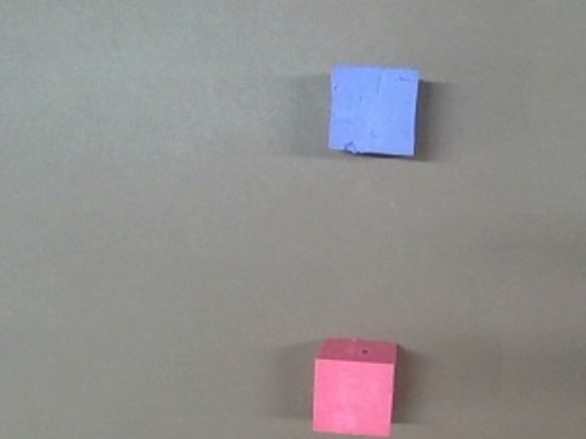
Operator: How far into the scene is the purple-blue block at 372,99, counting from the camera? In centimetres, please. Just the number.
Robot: 52.7
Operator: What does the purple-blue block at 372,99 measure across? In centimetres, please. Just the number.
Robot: 5.9
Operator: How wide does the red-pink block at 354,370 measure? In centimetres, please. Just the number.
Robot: 6.0
